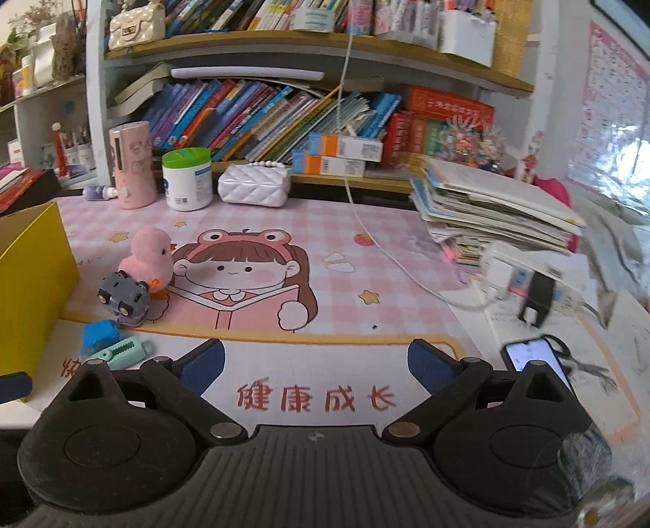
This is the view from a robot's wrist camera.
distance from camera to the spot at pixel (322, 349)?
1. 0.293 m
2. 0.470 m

1. 0.293 m

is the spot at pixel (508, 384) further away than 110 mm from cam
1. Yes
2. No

2. No

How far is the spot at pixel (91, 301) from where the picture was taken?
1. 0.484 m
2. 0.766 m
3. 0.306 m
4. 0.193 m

3. 0.306 m

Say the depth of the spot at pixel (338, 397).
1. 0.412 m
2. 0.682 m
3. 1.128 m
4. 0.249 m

4. 0.249 m

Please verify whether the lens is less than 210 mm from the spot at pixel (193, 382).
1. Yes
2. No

1. Yes

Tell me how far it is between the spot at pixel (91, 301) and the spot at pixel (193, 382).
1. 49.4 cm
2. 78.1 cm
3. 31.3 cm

3. 31.3 cm

